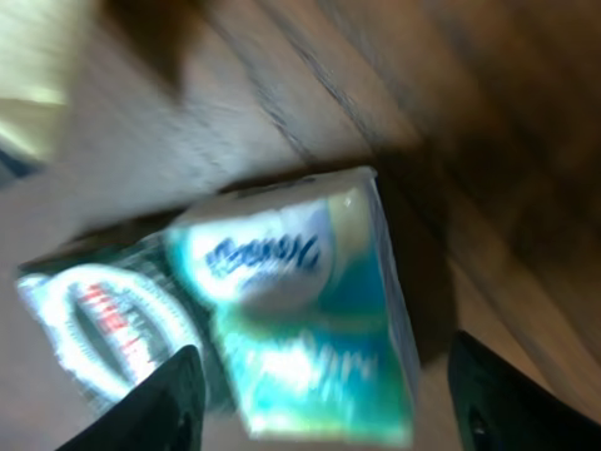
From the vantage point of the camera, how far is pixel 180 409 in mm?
79

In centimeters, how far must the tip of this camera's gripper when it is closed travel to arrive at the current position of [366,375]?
1.5

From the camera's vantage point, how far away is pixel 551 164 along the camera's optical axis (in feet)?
0.331

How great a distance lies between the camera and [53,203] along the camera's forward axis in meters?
0.151

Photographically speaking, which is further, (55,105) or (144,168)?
(144,168)

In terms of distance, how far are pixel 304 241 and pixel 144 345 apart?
0.069 meters

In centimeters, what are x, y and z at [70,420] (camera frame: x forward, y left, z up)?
(20.2, 11.3, -9.6)

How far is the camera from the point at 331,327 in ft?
0.326

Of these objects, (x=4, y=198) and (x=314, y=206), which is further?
(x=4, y=198)

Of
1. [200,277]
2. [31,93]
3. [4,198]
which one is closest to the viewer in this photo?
[31,93]

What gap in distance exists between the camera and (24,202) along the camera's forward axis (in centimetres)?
15.6

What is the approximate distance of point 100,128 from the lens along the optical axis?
134 mm

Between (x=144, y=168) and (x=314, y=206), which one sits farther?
(x=144, y=168)

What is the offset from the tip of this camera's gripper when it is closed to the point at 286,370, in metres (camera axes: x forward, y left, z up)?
(0.011, 0.007, -0.003)

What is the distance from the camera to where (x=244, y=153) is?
0.403 ft

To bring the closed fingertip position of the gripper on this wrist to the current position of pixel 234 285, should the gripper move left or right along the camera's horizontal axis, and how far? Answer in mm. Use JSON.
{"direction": "left", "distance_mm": 20}

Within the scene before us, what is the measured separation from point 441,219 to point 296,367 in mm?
57

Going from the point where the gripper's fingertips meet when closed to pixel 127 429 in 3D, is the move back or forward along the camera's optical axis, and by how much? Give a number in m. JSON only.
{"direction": "back", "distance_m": 0.034}

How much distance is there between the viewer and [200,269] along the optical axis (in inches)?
4.22

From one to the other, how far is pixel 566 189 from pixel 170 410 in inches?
4.15

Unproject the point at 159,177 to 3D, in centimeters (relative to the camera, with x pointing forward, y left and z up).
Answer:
(13.4, 4.6, 1.6)

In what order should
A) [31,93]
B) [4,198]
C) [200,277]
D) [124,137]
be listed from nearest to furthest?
[31,93] → [200,277] → [124,137] → [4,198]

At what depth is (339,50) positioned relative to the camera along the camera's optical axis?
105mm

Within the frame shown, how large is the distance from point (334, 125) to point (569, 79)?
2.27 inches

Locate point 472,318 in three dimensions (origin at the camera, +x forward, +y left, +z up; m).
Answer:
(0.123, -0.053, -0.029)

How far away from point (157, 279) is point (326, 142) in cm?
6.2

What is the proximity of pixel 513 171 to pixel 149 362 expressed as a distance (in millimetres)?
122
